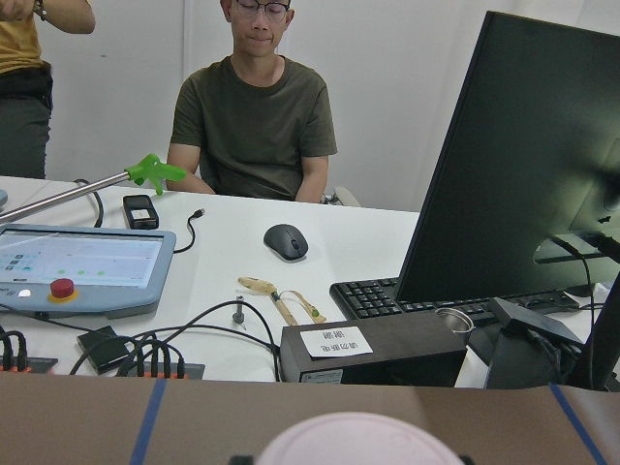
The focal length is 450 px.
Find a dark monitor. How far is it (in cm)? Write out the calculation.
Pixel: (522, 164)
Opposite edges: (484, 297), (573, 28)
Apparent size = sqrt((573 - 484)**2 + (297 - 28)**2) = 283 px
True size ~ 31.1 cm
Distance from the camera = focal length * true size / apparent size = 450 * 31.1 / 283 = 49.5 cm
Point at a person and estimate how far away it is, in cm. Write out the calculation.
Pixel: (254, 125)
Opposite edges: (180, 91), (330, 104)
Apparent size = sqrt((330 - 180)**2 + (104 - 91)**2) = 151 px
True size ~ 43.9 cm
Distance from the camera = focal length * true size / apparent size = 450 * 43.9 / 151 = 130.8 cm
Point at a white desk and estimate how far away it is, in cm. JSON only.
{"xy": [223, 291], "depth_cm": 73.3}
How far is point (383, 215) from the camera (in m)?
1.09
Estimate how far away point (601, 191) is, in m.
0.53
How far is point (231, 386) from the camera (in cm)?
42.1
